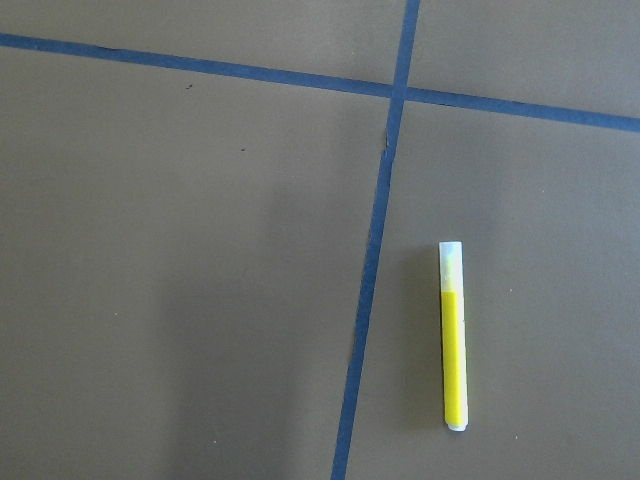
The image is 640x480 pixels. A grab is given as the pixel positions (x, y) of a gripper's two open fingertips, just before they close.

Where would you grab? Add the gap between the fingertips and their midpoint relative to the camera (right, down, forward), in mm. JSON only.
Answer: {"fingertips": [[426, 334], [477, 333]], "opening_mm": 36, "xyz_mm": [94, 69, 335]}

